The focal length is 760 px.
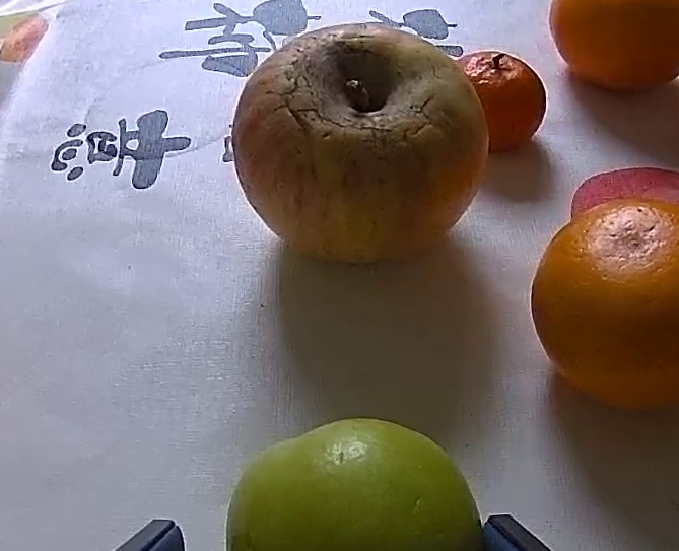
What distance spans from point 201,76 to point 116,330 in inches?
5.33

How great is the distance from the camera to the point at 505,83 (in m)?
0.253

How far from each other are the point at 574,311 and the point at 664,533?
6.2cm

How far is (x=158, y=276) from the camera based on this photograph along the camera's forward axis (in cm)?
23.6

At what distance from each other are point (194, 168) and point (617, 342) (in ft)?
0.538

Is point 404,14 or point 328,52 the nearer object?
point 328,52

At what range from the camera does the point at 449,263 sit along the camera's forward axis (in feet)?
0.768

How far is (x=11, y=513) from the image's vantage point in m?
0.182

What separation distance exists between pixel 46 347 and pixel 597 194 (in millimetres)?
189

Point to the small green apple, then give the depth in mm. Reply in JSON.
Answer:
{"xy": [353, 543], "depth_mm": 122}

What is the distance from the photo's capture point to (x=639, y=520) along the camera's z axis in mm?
174

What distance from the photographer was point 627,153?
0.881 ft

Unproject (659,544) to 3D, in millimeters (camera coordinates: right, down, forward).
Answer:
(81, 66, 169)

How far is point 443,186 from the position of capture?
199 mm

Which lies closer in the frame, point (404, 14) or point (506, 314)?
point (506, 314)

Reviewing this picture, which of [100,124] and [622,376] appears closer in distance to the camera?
[622,376]

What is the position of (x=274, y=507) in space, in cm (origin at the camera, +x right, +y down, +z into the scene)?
(-1.2, 4.1, 13.0)

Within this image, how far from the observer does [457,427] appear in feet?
0.640
